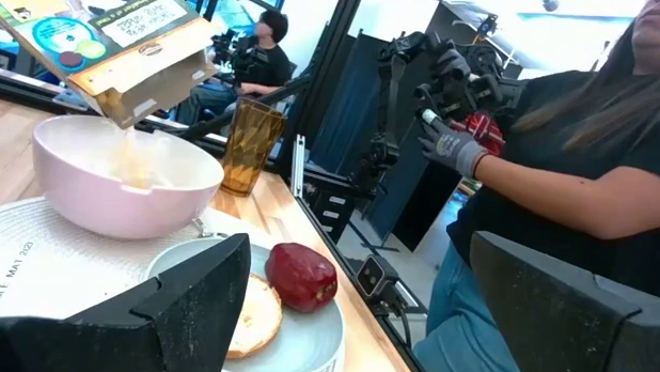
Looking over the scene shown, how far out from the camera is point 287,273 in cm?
35.7

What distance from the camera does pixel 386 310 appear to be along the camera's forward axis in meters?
0.45

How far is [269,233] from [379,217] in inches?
113.94

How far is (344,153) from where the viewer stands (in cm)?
328.6

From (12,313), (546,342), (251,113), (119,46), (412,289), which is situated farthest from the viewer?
(412,289)

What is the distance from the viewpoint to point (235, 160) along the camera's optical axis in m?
0.59

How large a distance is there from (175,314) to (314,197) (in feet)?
2.70

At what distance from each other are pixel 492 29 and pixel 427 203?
209.6 centimetres

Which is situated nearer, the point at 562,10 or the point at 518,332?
the point at 518,332

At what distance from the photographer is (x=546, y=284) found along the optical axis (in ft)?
0.24

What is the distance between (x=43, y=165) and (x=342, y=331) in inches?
12.35

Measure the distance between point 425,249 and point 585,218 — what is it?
2945 mm

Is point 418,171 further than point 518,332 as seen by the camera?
Yes

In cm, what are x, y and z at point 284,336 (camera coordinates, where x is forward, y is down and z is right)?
(33.3, 14.5, -4.4)

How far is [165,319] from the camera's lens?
0.202ft

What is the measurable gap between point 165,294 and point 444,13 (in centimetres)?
428.9

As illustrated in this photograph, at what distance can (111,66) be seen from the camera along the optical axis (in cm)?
33.8

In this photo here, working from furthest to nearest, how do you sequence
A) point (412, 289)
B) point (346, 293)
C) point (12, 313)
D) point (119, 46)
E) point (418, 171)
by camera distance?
point (418, 171) > point (412, 289) > point (346, 293) > point (119, 46) > point (12, 313)

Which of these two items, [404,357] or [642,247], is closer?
[404,357]

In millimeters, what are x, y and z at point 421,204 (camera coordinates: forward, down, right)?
(3257, 177, 858)

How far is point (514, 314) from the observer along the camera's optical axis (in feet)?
0.28

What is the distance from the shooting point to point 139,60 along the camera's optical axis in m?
0.35

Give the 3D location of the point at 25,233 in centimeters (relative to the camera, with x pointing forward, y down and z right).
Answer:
(31.9, 4.5, -28.5)
